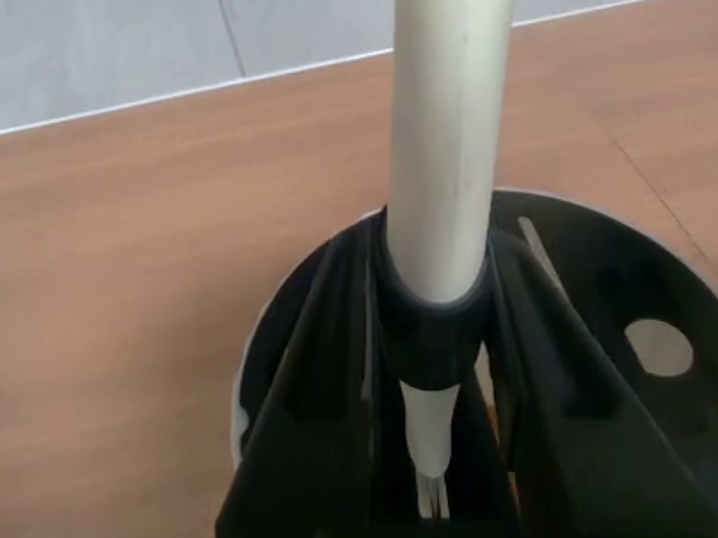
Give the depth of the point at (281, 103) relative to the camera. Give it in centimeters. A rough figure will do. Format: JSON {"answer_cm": 59}
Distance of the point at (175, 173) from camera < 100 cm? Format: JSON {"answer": true}
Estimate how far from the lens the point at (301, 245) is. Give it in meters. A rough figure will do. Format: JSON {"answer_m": 0.46}
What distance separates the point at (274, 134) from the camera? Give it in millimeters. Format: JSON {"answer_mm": 563}
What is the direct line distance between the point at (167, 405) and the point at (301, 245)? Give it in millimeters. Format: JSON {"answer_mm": 157}
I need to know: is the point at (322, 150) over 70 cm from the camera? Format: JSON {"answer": false}
